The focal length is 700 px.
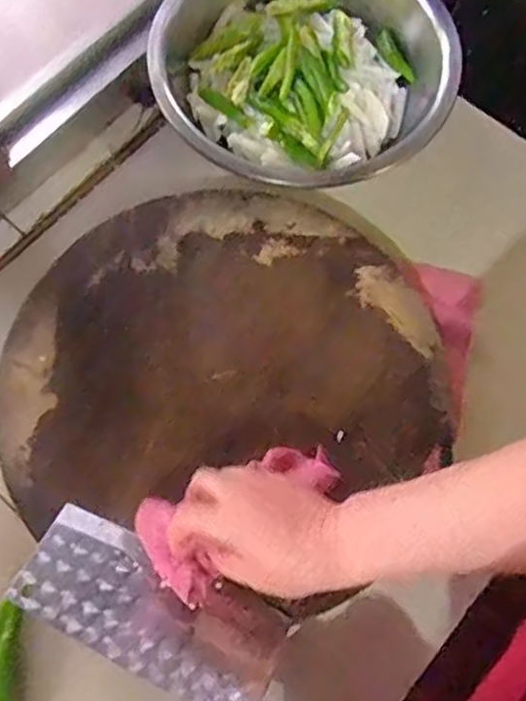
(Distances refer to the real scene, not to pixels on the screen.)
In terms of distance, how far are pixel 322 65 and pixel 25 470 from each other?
47.3 cm

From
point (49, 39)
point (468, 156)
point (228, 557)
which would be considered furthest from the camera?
point (49, 39)

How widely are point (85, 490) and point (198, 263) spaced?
8.63 inches

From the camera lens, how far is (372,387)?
0.59 meters

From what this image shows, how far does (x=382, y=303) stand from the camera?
0.61m

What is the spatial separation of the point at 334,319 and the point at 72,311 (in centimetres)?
23.0

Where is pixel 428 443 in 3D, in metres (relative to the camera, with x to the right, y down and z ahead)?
(0.136, 0.076, 0.585)

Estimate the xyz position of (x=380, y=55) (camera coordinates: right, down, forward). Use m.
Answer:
(0.120, -0.302, 0.709)

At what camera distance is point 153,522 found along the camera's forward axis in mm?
513

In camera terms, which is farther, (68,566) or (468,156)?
(468,156)

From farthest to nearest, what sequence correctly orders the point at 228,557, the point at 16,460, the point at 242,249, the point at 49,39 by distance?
1. the point at 49,39
2. the point at 242,249
3. the point at 16,460
4. the point at 228,557

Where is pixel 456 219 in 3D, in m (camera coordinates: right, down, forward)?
(0.212, -0.144, 0.772)

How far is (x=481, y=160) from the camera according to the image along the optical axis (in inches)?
28.70

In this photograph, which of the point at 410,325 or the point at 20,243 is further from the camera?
the point at 20,243

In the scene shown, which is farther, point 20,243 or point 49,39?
point 49,39

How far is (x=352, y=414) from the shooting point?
58.9cm

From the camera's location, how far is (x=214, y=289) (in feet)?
2.04

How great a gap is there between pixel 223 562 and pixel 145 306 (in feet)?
0.80

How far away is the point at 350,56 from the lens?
0.69 meters

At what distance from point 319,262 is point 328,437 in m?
0.15

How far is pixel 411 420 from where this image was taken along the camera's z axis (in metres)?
0.58

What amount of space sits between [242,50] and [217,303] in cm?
26.2

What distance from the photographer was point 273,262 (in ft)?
2.04
